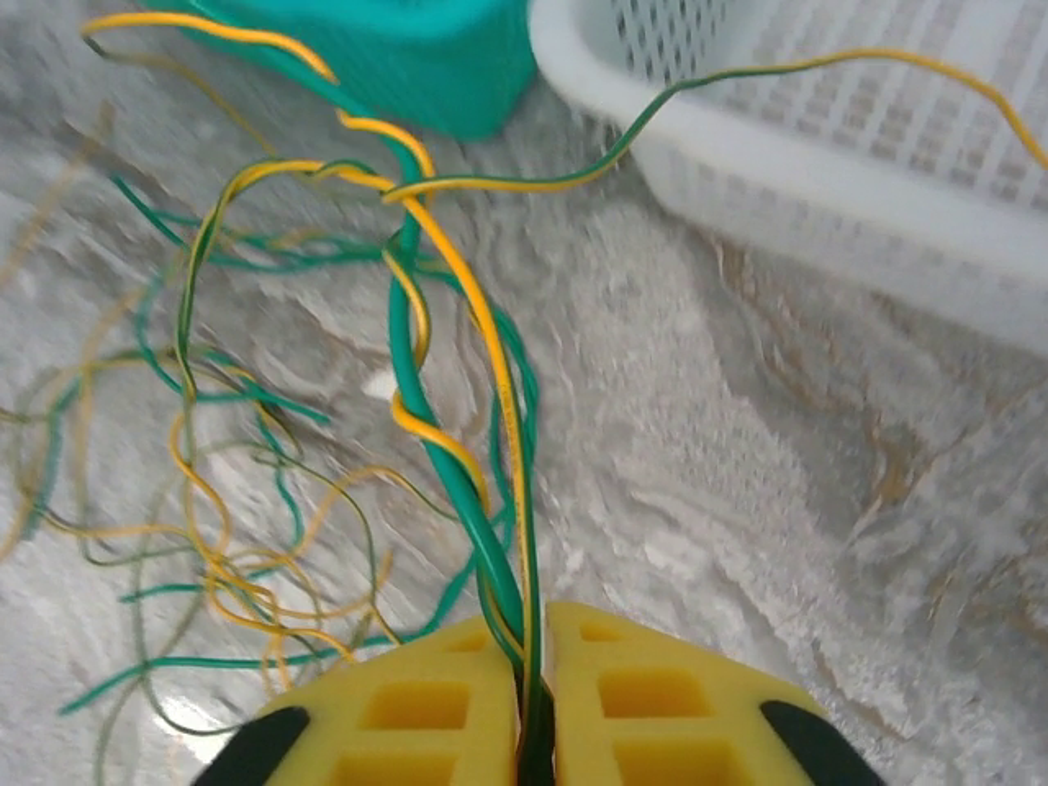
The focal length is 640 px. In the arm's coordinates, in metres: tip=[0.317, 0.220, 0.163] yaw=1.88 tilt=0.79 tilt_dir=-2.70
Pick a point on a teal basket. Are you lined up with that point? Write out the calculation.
Teal basket: at (446, 66)
Going straight down, the gripper lands at: (533, 635)
Gap right in the picture ≈ -0.036 m
Gap up in the picture ≈ 0.187 m
Picture right, in the arm's axes = (cos(yaw), sin(yaw)) = (cos(1.88), sin(1.88)) = (-0.304, 0.953)
Picture up, in the arm's axes = (-sin(yaw), cos(yaw)) = (-0.953, -0.304)
Move = gap right * picture right + gap up * picture up = -0.036 * (-0.304, 0.953) + 0.187 * (-0.953, -0.304) = (-0.167, -0.091) m
New position = tip + move = (0.317, 0.220) + (-0.167, -0.091) = (0.150, 0.129) m
Length of the move = sqrt((-0.167)^2 + (-0.091)^2) = 0.190 m
Lined up (within 0.02 m)? 0.190 >= 0.02, so no
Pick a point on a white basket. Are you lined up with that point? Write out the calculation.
White basket: at (875, 172)
Going straight down, the gripper lands at: (533, 635)
Gap right in the picture ≈ 0.082 m
Gap up in the picture ≈ 0.105 m
Picture right, in the arm's axes = (cos(yaw), sin(yaw)) = (cos(1.88), sin(1.88)) = (-0.304, 0.953)
Picture up, in the arm's axes = (-sin(yaw), cos(yaw)) = (-0.953, -0.304)
Move = gap right * picture right + gap up * picture up = 0.082 * (-0.304, 0.953) + 0.105 * (-0.953, -0.304) = (-0.125, 0.046) m
New position = tip + move = (0.317, 0.220) + (-0.125, 0.046) = (0.192, 0.266) m
Length of the move = sqrt((-0.125)^2 + 0.046^2) = 0.133 m
Lined up (within 0.02 m)? 0.133 >= 0.02, so no
